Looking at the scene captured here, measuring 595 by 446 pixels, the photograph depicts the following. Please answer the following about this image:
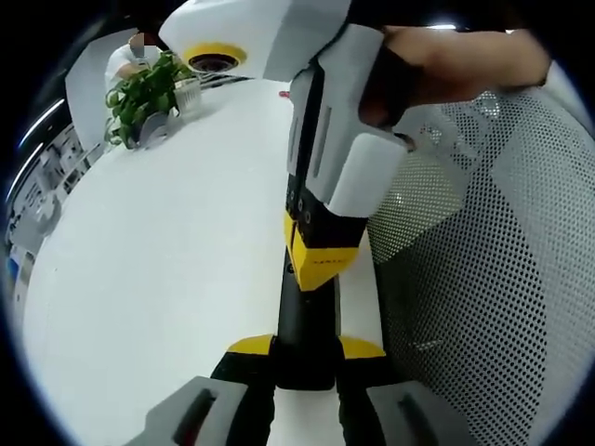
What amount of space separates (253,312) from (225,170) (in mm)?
205

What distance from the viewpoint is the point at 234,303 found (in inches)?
5.54

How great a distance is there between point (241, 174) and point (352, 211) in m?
0.222

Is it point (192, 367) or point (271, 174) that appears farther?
point (271, 174)

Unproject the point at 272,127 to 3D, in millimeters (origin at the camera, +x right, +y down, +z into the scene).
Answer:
(-70, -220, 340)

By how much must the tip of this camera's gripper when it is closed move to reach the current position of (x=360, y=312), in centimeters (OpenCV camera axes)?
(4.1, 0.5, 1.2)

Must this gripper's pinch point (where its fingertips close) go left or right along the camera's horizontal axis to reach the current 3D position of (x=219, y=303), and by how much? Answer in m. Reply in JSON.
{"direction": "left", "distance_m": 0.068}

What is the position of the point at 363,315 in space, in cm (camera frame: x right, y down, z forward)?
(4.1, 5.7, 13.5)

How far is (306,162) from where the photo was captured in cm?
9.0

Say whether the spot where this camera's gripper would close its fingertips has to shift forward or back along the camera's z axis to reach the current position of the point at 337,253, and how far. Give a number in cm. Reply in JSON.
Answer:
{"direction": "back", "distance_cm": 4.1}

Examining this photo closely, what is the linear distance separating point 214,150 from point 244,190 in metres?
0.150

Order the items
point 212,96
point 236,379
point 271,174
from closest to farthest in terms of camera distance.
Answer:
point 236,379 < point 271,174 < point 212,96

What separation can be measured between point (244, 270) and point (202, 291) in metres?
0.042

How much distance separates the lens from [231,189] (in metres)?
0.223

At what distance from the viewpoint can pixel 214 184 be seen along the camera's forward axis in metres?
0.231

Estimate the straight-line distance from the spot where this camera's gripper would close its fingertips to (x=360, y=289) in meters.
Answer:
0.050

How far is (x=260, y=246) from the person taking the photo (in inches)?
6.81

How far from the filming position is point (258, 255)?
0.547ft

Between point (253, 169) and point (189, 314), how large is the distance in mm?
195

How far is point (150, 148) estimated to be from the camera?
1.179 ft

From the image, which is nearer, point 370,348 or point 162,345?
point 370,348

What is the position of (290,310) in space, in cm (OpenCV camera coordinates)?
(-1.1, 4.5, 11.6)

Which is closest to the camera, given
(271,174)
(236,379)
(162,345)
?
(236,379)

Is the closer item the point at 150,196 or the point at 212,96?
the point at 150,196

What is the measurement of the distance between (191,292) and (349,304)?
0.430 ft

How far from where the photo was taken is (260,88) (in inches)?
26.58

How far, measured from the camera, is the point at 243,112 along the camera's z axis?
427 mm
